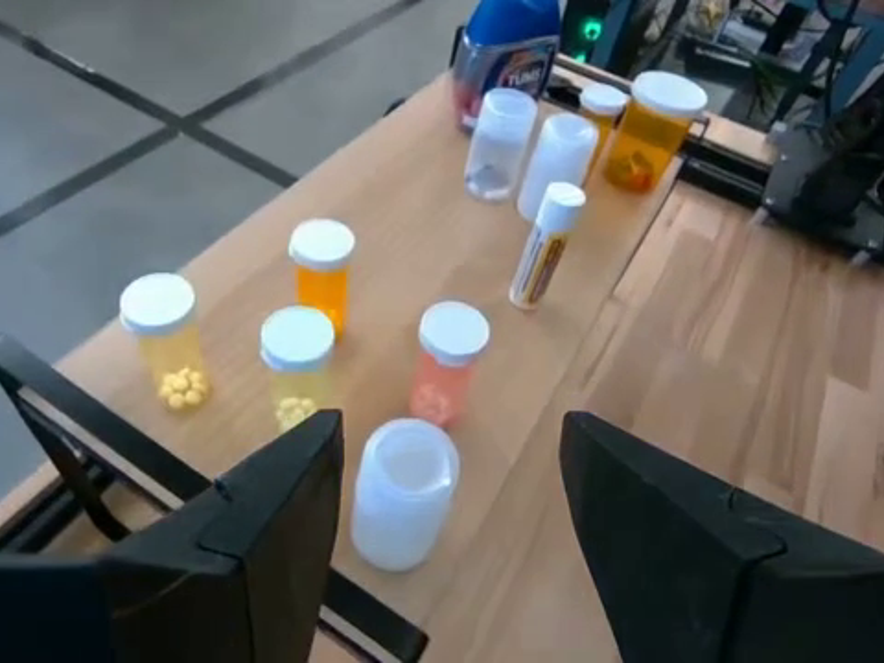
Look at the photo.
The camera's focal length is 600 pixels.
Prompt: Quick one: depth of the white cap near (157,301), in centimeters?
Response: 22 centimeters

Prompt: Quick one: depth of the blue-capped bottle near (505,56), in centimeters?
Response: 38 centimeters

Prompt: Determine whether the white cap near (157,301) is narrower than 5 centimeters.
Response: Yes

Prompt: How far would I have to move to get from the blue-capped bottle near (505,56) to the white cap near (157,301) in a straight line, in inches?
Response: 11 inches

